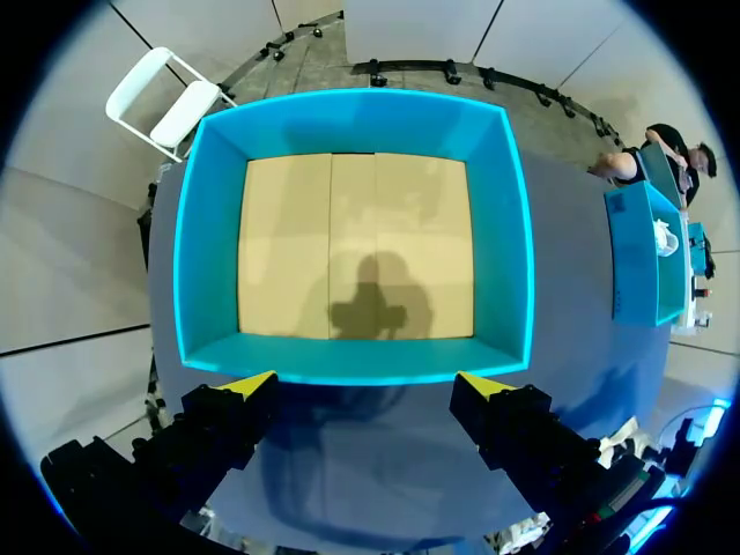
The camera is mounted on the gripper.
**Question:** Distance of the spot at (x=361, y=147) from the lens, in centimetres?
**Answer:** Around 32.3 cm.

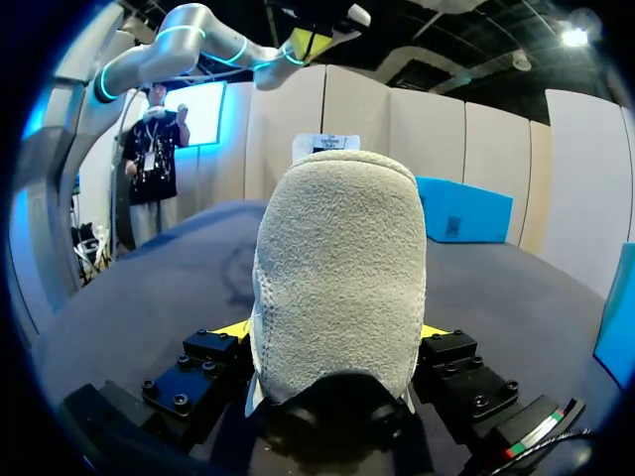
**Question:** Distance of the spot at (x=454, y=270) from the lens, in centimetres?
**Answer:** Around 29.3 cm.

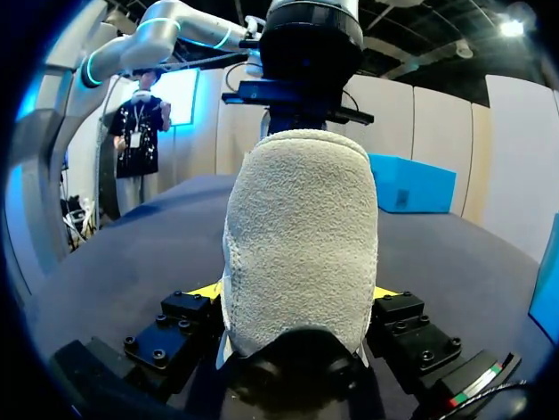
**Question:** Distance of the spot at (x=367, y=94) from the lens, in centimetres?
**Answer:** Around 159.0 cm.

